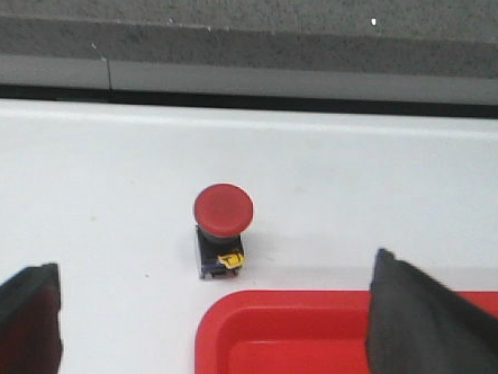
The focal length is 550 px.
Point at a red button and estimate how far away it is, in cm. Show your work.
Pixel: (222, 206)
Edges: (195, 210), (252, 210)
Apparent span = 252 - 195 = 57 px
Physical span: about 3.7 cm
Depth = focal length * physical span / apparent span = 550 * 3.7 / 57 = 35.7 cm
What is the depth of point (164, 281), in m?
0.397
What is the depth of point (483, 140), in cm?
49.8
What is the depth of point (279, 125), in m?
0.491
